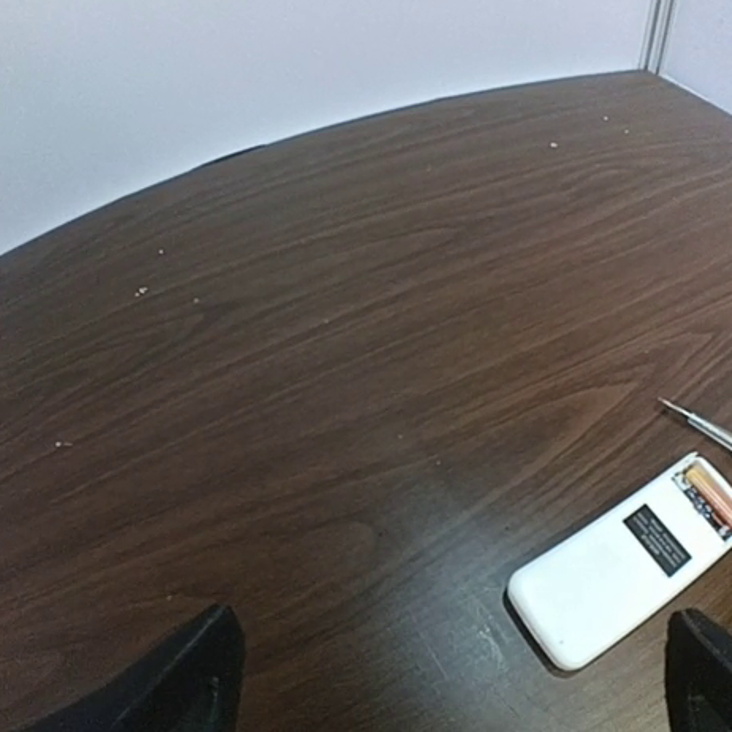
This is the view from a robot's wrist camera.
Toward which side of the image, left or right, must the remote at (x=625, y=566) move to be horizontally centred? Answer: Left.
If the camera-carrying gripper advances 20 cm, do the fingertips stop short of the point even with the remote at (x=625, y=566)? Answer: No.
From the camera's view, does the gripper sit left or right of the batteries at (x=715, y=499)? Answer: Left.
